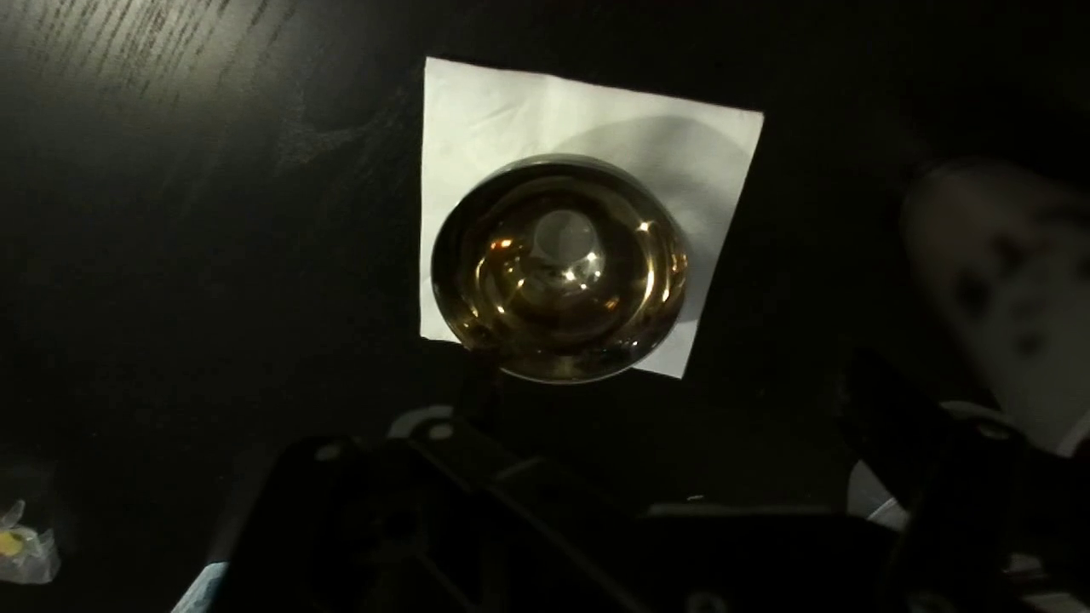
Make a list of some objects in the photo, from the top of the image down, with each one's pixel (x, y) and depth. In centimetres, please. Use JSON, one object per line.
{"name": "white paper napkin", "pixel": [695, 157], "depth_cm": 31.6}
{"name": "clear plastic wrapper", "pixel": [27, 555], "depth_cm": 54.0}

